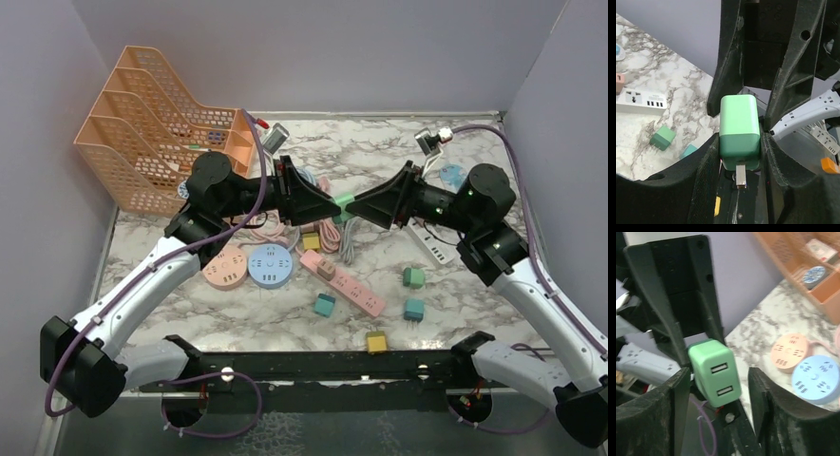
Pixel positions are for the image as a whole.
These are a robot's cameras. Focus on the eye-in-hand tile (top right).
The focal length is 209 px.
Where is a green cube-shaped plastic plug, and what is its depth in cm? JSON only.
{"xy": [739, 119], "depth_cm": 13.6}
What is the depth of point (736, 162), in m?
0.132
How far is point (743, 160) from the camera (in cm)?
13.1
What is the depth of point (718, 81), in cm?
16.9
